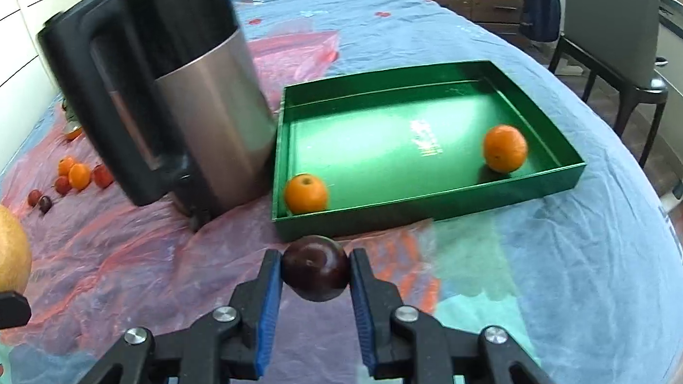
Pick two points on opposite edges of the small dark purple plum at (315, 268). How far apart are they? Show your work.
Physical size: about 2.7 cm
Opposite edges: (315, 235), (315, 302)
Size in pixels = 302 - 235 = 67 px
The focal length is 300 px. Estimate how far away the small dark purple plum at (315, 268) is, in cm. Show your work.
Distance = focal length * physical size / size in pixels = 300 * 2.7 / 67 = 12.1 cm
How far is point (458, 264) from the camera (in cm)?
19.6
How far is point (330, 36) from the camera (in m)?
0.54
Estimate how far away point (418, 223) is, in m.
0.22
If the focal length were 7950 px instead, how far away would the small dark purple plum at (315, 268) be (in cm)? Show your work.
Distance = focal length * physical size / size in pixels = 7950 * 2.7 / 67 = 320.4 cm
